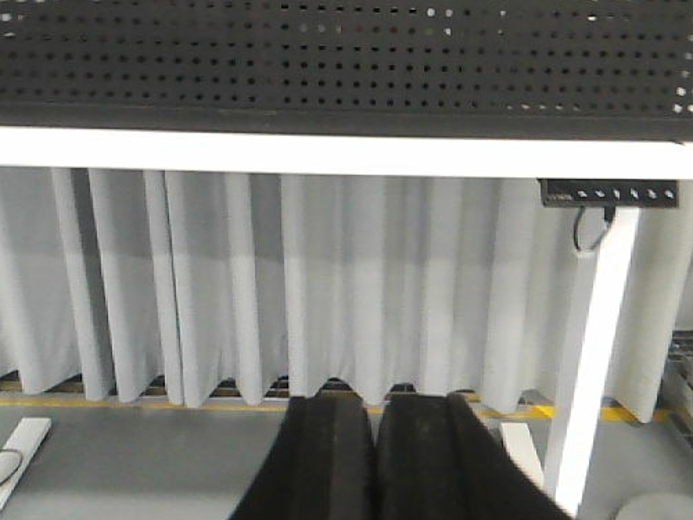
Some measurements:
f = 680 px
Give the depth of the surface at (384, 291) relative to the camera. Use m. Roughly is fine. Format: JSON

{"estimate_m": 1.51}

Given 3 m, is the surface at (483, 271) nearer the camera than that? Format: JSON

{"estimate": true}

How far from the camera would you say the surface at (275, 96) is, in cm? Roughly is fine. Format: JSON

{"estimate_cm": 64}

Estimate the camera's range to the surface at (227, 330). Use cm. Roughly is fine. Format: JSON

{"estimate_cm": 158}

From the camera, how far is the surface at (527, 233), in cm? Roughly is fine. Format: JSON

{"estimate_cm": 142}

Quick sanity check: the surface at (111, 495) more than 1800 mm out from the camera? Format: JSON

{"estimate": false}

